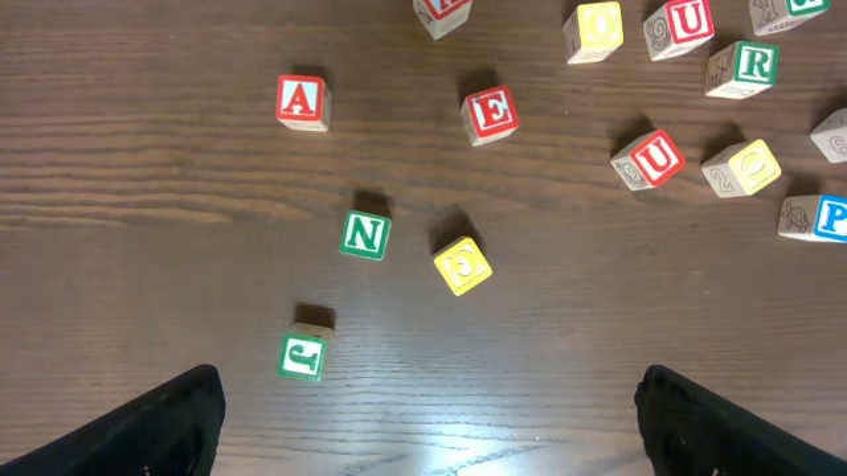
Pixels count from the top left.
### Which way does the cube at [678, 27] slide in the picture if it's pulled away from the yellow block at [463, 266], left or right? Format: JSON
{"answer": "right"}

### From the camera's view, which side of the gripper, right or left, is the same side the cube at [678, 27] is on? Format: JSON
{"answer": "right"}

